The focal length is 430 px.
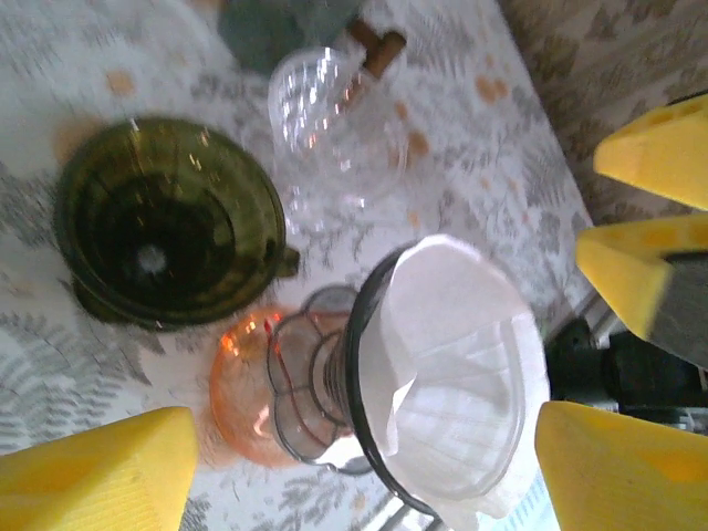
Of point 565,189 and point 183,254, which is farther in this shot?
point 565,189

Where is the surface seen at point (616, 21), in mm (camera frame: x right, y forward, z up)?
(360, 593, 340)

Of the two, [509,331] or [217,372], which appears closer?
[509,331]

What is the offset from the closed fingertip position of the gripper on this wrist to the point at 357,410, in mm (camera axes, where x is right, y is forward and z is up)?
(-2, 50, -14)

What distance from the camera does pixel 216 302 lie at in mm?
218

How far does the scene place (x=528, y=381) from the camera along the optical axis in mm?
195

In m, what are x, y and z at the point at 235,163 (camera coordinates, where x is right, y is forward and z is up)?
(-0.067, 0.234, 0.056)

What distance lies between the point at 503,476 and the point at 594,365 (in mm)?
321

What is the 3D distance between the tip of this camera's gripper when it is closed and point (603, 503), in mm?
45

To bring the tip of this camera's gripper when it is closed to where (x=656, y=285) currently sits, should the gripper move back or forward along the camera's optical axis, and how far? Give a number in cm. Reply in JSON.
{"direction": "forward", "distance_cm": 4.3}

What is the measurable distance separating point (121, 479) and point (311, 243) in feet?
0.925

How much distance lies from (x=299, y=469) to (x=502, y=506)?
17.1cm

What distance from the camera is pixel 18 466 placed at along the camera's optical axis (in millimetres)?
67

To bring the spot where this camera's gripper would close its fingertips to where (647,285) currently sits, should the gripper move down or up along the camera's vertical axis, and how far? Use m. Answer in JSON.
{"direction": "up", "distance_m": 0.028}

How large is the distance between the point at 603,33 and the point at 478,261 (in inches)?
24.12

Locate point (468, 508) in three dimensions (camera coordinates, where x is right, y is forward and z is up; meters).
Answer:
(0.040, 0.155, -0.088)

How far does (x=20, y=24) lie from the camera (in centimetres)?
25.8

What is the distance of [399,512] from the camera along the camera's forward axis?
1.089ft

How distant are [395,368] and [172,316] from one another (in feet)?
0.359

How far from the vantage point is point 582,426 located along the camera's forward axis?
7.7 centimetres

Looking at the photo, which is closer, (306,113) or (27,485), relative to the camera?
(27,485)

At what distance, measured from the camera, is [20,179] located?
23.9cm

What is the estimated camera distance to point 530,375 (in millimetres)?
196

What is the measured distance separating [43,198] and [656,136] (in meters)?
0.320

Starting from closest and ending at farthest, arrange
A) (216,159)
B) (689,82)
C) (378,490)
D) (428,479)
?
(428,479)
(216,159)
(378,490)
(689,82)

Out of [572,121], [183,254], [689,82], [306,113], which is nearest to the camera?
[183,254]

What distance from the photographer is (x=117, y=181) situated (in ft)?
0.709
